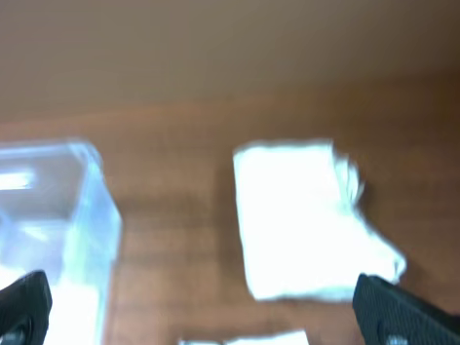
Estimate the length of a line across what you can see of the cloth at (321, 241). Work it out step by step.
Real span ≈ 19.1 cm
Opposite edges: (311, 142), (328, 301)
Span in pixels = √((328 - 311)² + (301 - 142)²) = 160 px
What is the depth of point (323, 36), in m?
0.426
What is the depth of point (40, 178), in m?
0.386
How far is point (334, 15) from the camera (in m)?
0.396
